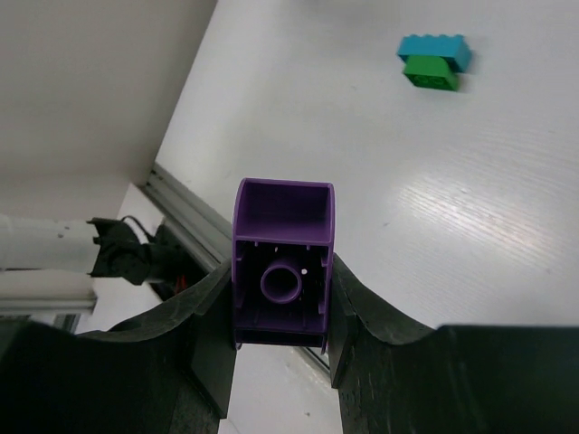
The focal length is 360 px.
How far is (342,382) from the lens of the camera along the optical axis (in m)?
0.08

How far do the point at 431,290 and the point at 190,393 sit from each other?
0.29 metres

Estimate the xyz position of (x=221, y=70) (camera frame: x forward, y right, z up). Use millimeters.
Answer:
(644, -139, 263)

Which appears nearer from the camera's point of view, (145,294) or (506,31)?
(506,31)

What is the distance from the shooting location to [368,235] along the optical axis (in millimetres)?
380

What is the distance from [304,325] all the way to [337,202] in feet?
0.99

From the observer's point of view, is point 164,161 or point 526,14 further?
point 164,161

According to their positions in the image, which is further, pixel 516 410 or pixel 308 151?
pixel 308 151

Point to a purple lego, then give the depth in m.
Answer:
[282,262], 0.120 m

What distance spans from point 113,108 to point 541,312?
2.497 feet

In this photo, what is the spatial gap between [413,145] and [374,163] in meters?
0.05

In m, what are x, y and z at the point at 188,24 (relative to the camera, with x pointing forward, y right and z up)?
(0.730, -0.226, 0.394)

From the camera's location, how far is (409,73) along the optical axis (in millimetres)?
349

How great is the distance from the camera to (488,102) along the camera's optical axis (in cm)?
32.3

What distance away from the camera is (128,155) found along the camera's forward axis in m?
0.76

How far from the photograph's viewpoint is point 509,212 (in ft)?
0.97

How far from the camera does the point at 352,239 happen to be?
39.3 cm

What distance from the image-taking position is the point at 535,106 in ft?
0.98
